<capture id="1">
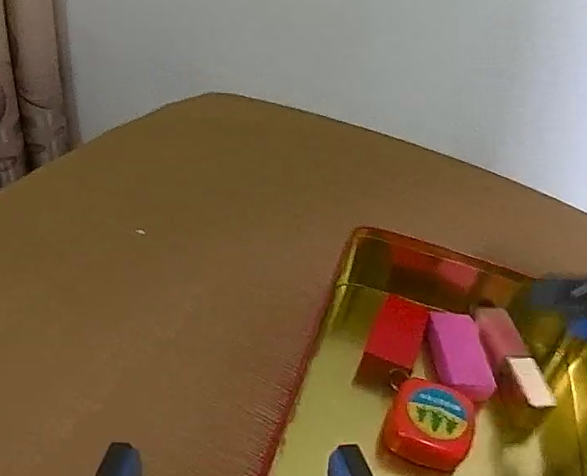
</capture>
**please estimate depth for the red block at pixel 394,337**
11.6 in

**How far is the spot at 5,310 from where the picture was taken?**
11.1 in

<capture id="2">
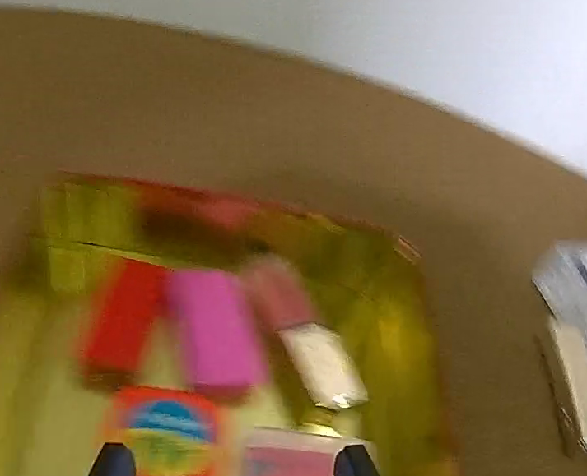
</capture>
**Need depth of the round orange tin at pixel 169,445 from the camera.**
6.9 in

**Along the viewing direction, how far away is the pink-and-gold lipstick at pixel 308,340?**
8.9 in

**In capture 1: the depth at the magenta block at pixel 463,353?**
11.1 in

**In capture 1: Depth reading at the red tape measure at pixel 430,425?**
9.4 in

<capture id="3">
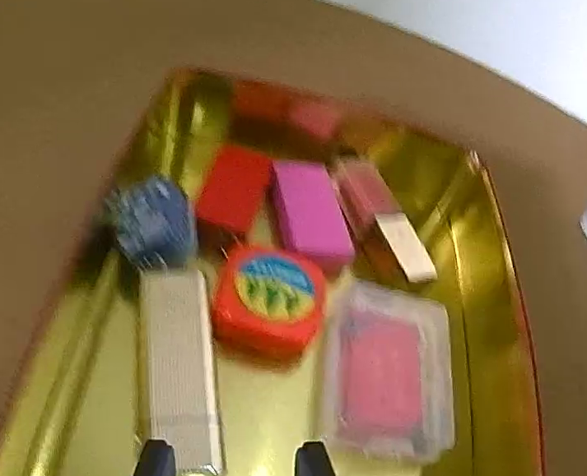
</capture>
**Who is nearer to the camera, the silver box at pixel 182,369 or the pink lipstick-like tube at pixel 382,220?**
the silver box

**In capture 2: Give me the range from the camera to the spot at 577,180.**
19.6 in

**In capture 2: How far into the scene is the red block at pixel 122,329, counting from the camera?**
8.6 in

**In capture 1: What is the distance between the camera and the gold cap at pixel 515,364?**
11.1 in

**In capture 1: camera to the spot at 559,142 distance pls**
22.4 in

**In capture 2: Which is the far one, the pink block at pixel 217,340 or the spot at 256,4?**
the spot at 256,4

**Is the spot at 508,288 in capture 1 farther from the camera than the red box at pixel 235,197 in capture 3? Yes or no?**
yes

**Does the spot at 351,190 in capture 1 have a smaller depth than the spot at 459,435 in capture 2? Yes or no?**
no

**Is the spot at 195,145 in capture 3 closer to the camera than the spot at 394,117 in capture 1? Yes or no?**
yes

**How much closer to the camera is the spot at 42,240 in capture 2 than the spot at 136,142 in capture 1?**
10.4 in

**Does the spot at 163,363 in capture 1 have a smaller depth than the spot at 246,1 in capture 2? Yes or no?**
yes

